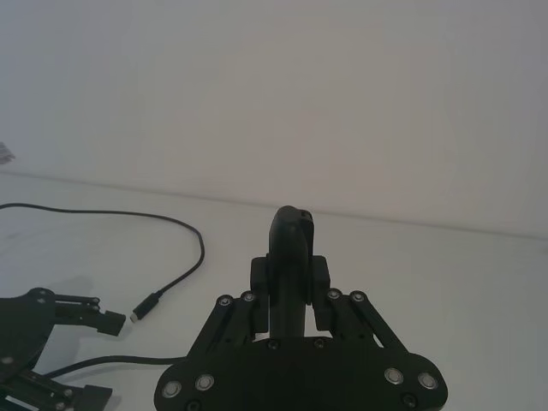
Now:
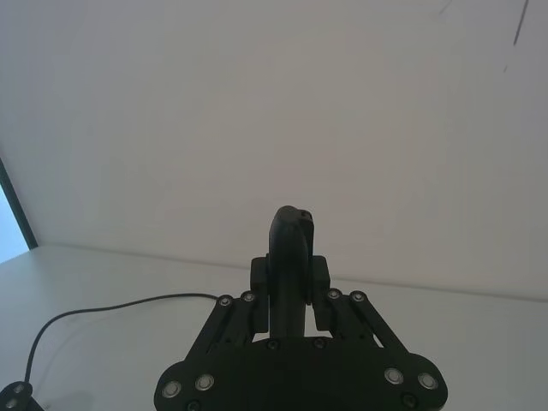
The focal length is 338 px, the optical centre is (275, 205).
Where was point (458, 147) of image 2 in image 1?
[425, 89]
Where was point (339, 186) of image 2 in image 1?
[313, 117]
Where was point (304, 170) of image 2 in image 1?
[281, 99]
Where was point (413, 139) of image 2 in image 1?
[388, 76]
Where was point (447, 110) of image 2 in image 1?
[422, 52]
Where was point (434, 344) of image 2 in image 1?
[390, 258]
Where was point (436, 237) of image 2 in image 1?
[394, 173]
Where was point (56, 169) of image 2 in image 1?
out of view
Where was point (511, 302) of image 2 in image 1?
[448, 230]
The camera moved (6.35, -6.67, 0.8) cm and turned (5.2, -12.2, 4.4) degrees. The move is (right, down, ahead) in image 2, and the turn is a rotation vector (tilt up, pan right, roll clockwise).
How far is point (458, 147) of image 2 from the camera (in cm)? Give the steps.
Same point in image 1: (425, 89)
Lens distortion: small
Without the rotation = (425, 89) rotated by (-5.2, 12.2, -4.4) degrees = (506, 95)
Disparity in y = 95 - 147 = -52 px
Pixels from centre = 95 - 205 = -110 px
Depth = (focal length × move down - pixels from centre × move ahead) / disparity = (338 × (-6.67) - (-110) × 0.8) / (-52) = (-2254.46 - (-88)) / (-52) = -2166.46 / (-52) = 41.7 cm
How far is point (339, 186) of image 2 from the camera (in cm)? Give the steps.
Same point in image 1: (313, 117)
Lens distortion: small
Without the rotation = (313, 117) rotated by (-5.2, 12.2, -4.4) degrees = (381, 140)
Disparity in y = 140 - 186 = -46 px
Pixels from centre = 140 - 205 = -65 px
Depth = (focal length × move down - pixels from centre × move ahead) / disparity = (338 × (-6.67) - (-65) × 0.8) / (-46) = (-2254.46 - (-52)) / (-46) = -2202.46 / (-46) = 47.9 cm
